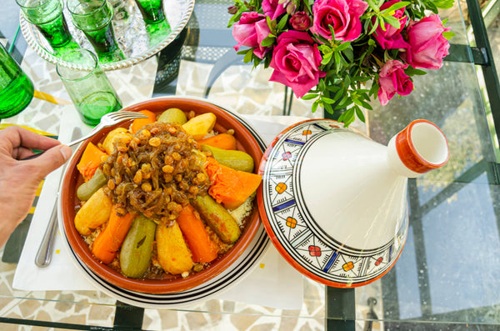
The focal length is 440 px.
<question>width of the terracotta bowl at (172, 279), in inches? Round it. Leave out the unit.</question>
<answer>10</answer>
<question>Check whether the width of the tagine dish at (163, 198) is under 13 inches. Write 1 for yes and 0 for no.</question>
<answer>1</answer>
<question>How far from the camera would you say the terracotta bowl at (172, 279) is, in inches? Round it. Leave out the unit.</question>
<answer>21</answer>
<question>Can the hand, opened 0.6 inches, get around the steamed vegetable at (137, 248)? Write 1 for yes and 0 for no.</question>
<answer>0</answer>
